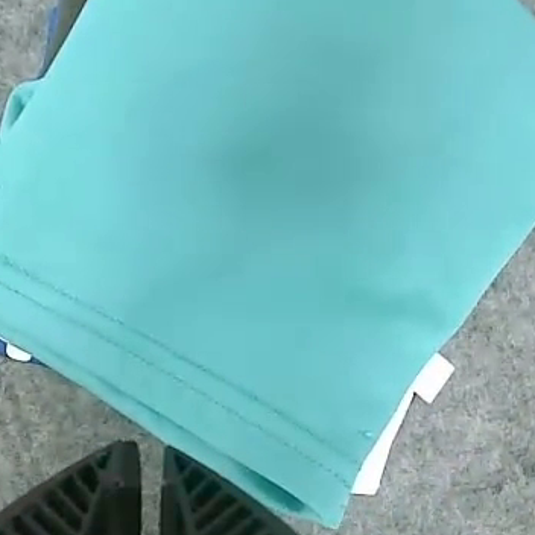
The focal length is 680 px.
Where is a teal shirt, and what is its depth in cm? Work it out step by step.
Pixel: (295, 184)
Edge pixels: (68, 35), (470, 312)
Apparent size = sqrt((470 - 68)**2 + (312 - 35)**2) = 488 px
Real size ~ 14.0 cm
Depth = focal length * real size / apparent size = 680 * 14.0 / 488 = 19.5 cm
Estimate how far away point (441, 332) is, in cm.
20.1
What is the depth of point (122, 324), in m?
0.20
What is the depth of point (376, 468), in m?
0.28
